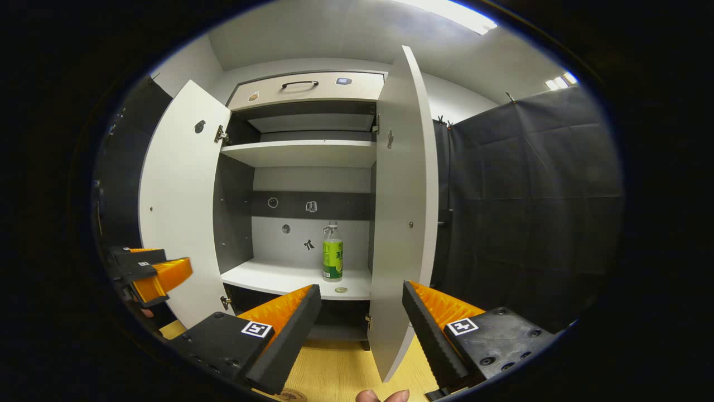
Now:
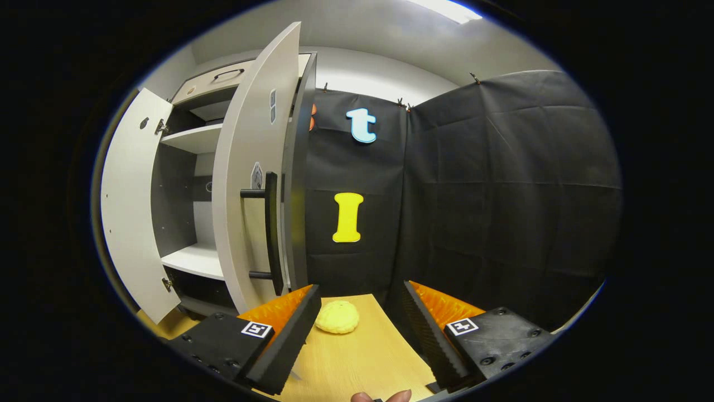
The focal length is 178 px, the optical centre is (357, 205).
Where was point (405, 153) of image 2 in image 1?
[449, 170]
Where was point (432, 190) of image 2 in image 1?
[477, 205]
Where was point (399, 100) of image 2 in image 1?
[440, 118]
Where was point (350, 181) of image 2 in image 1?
hidden
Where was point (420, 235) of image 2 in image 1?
[465, 248]
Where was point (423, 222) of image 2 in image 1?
[468, 236]
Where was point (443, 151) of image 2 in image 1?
[487, 169]
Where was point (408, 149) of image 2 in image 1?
[451, 166]
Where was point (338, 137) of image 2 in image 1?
hidden
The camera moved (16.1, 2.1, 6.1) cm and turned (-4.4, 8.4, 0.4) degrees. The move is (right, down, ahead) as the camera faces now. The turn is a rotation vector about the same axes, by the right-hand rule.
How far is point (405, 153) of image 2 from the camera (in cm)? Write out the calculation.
In image 1: (449, 170)
Lens distortion: too large to triangulate
Depth ≈ 116.0 cm
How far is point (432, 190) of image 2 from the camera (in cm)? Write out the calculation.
In image 1: (477, 205)
Lens distortion: too large to triangulate
Depth ≈ 94.0 cm
